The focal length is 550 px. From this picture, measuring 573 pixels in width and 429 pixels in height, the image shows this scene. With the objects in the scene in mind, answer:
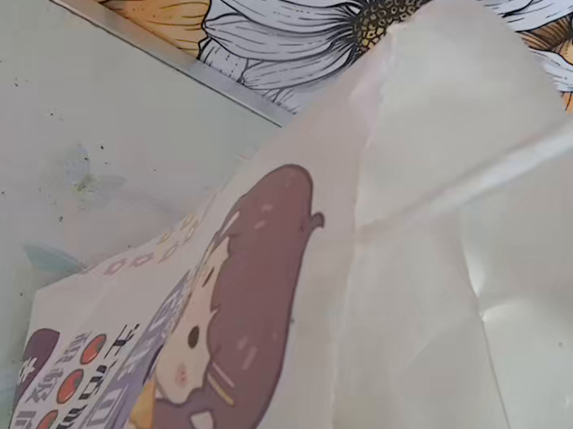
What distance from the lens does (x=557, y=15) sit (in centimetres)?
43.7

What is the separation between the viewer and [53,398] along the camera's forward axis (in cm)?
25.5

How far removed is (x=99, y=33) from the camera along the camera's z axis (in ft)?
1.433

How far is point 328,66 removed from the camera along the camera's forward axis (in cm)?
50.3

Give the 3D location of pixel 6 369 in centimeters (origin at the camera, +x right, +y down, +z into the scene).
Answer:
(-15.2, 7.9, 31.0)

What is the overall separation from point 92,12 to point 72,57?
6.4 cm

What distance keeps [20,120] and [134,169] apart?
0.079m

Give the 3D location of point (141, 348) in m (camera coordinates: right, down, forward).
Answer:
(-0.047, 0.041, 0.184)

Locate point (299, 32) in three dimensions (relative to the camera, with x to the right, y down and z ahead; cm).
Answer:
(1.2, -15.0, 47.5)

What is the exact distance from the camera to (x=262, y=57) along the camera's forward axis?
1.645 feet

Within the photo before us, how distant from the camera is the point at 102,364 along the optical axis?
22.0cm

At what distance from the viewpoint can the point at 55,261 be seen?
347 mm

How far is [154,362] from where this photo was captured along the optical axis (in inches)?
6.44

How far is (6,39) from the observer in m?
0.388

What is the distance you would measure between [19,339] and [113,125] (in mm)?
159
